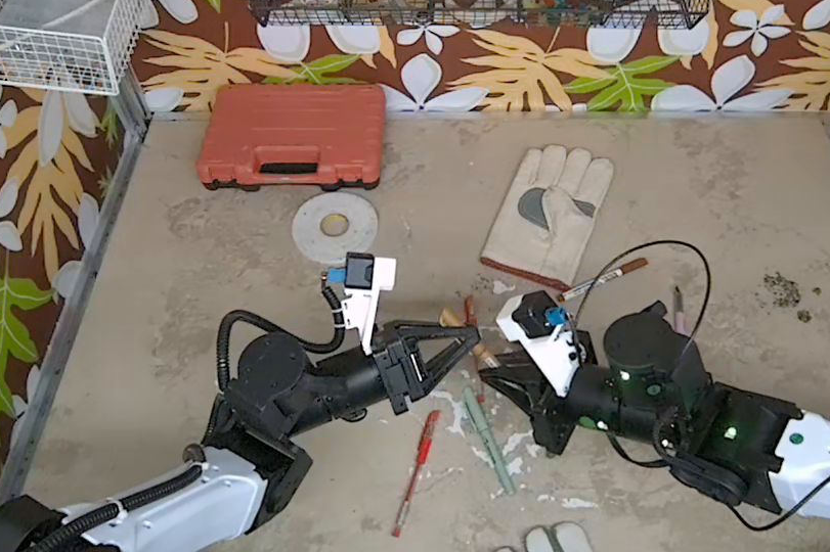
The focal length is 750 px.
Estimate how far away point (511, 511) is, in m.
0.85
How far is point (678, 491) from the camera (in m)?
0.86
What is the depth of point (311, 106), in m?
1.20
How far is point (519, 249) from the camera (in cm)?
106.1
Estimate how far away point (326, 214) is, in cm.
109.1
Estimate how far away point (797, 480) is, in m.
0.54
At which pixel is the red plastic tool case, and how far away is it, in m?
(310, 136), 1.163 m
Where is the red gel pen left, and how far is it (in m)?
(433, 420), 0.906 m
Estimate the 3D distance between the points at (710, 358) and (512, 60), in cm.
53.0
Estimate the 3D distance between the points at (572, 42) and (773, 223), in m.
0.40
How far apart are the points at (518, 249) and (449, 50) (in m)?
0.34
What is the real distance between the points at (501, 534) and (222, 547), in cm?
30.6
